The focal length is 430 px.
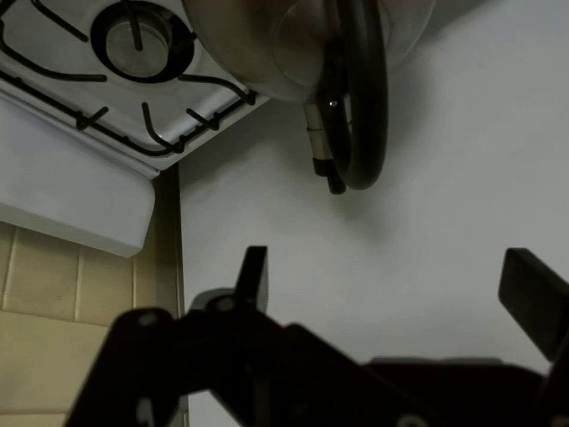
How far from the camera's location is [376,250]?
48.3cm

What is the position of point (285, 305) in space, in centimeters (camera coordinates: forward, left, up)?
(52.8, -0.2, -11.1)

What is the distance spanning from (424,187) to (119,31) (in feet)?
1.13

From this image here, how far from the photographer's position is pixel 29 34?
407 mm

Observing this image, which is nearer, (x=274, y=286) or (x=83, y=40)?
(x=83, y=40)

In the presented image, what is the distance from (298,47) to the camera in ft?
0.89

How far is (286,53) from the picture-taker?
275 millimetres

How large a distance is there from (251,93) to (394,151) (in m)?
0.18

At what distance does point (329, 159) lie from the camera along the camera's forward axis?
0.35 metres

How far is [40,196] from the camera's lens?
1.573ft

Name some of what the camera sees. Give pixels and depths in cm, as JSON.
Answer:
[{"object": "stove", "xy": [49, 171], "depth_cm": 49.0}, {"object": "kettle", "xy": [250, 42], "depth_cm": 27.7}]

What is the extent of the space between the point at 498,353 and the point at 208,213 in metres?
0.42

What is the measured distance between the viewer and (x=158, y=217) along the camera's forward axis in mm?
682

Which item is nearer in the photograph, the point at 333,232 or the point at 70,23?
the point at 70,23

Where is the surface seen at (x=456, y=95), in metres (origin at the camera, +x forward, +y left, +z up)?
(0.482, -0.193, 0.133)

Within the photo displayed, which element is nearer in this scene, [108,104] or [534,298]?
[534,298]

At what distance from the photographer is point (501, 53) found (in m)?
0.47

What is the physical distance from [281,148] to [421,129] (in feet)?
0.65
